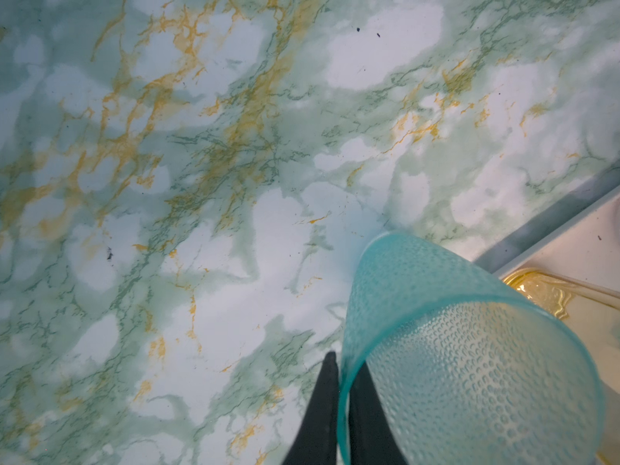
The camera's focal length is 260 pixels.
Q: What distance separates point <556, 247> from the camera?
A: It's roughly 6.7 inches from the lens.
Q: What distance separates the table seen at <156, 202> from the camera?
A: It's roughly 7.5 inches from the lens.
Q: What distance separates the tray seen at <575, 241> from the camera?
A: It's roughly 6.6 inches from the lens.
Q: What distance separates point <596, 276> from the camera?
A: It's roughly 6.8 inches from the lens.
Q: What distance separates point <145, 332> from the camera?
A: It's roughly 8.3 inches from the lens.
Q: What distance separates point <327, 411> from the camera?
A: It's roughly 2.7 inches from the lens.
